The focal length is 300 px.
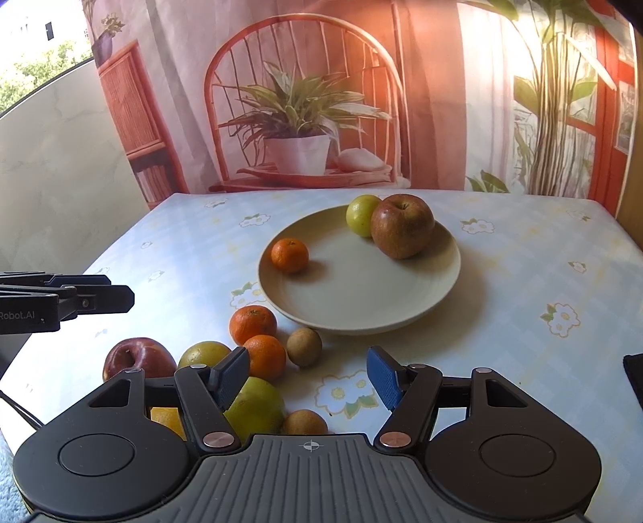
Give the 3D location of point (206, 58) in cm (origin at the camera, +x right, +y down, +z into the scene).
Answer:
(-20.5, -45.0, 45.9)

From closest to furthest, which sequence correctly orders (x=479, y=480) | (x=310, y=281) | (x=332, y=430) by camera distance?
1. (x=479, y=480)
2. (x=332, y=430)
3. (x=310, y=281)

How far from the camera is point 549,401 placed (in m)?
0.152

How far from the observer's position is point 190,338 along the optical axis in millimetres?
275

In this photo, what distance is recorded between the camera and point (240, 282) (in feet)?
1.073

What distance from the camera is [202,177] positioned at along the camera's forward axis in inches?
26.74

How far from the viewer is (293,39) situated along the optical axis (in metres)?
0.402

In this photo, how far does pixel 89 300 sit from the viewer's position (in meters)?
0.150

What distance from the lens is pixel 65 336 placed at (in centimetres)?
31.2

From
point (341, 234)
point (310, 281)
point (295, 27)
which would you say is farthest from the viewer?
point (295, 27)

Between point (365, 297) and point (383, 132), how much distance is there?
0.365 m

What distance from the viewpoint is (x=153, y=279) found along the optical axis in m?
0.368

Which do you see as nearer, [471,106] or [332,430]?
[332,430]

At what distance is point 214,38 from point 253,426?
0.637 metres

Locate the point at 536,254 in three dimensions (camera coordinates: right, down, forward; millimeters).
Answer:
(259, -31, 269)

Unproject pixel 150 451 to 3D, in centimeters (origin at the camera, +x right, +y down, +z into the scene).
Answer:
(-3.3, 3.5, 4.9)

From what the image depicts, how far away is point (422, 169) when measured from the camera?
516 mm

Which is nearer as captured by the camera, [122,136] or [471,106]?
[471,106]

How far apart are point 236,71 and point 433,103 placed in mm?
374

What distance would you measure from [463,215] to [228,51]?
51.5cm

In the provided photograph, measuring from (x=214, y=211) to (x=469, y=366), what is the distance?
1.480ft

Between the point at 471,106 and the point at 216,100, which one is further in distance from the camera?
the point at 216,100

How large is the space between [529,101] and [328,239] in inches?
17.54
